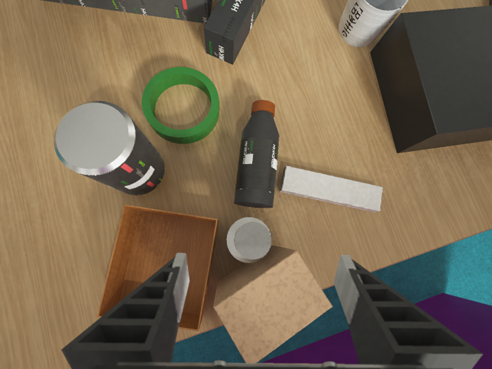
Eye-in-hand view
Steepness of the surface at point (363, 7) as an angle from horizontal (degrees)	90°
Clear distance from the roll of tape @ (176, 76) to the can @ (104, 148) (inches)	0.7 inches
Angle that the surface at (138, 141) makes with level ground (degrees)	90°
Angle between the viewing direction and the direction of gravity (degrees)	12°
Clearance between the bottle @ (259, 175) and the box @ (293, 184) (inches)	0.4 inches
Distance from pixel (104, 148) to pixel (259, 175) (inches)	6.2 inches
